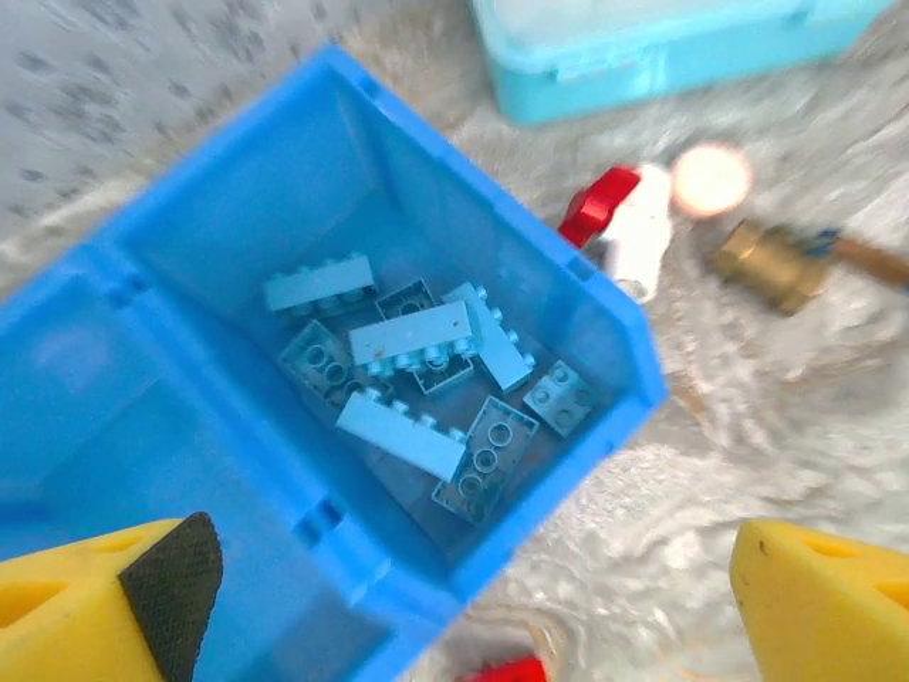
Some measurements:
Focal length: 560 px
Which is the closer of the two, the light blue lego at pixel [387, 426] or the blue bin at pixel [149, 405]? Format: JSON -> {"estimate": "light blue lego"}
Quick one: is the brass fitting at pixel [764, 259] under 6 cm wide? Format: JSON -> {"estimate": true}
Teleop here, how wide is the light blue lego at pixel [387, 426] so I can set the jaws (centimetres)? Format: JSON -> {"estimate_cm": 2.0}
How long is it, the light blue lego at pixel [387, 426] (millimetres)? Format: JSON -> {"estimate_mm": 63}
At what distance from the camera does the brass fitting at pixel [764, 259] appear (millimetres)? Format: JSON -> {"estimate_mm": 317}
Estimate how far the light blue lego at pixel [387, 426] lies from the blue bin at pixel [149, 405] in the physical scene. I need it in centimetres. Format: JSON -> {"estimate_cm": 17.1}
